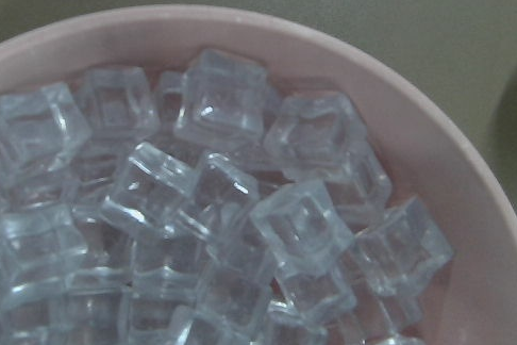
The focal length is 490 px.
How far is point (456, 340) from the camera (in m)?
0.159
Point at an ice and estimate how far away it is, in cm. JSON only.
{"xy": [30, 132], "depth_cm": 14.0}
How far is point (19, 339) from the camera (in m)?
0.153
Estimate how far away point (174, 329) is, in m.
0.168
